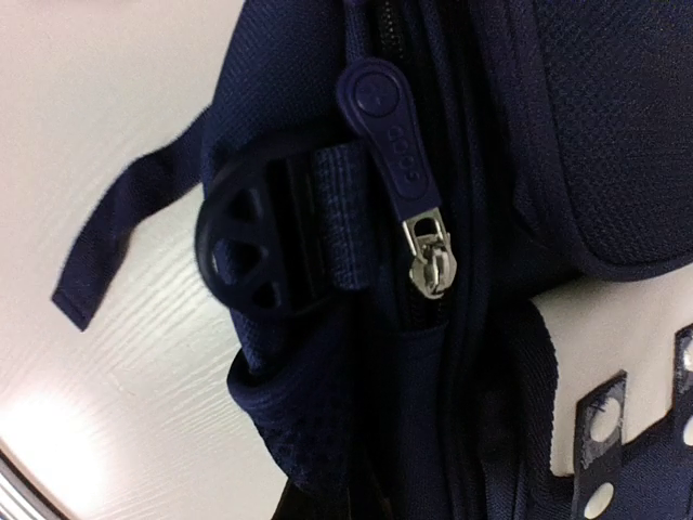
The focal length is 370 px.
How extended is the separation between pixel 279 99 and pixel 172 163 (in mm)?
89

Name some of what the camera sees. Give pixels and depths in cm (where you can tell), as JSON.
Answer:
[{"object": "zip slider", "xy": [432, 261], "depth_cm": 7.9}, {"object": "round black buckle", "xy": [255, 255]}]

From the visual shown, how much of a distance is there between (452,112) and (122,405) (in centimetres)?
19.5

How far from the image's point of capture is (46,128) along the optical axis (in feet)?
0.43

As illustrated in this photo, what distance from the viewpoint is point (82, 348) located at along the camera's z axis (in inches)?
6.06

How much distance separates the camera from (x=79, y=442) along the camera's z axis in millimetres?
166

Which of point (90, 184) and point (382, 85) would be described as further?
point (90, 184)

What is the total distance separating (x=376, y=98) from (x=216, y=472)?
19.5cm

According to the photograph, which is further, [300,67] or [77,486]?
[77,486]

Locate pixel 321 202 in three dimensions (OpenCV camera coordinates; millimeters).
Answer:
(-3, -11, 70)

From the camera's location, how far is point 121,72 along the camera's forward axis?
0.425ft

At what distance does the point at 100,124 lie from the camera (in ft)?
0.44

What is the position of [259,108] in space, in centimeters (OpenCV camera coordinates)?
(-1.6, -3.0, 7.0)

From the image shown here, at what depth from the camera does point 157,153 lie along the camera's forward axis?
13.7 cm

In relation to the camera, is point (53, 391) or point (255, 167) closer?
point (255, 167)

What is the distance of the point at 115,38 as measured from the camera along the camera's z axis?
12.6 cm

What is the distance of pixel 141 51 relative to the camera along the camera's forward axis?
0.422ft

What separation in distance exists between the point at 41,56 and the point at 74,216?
85 mm
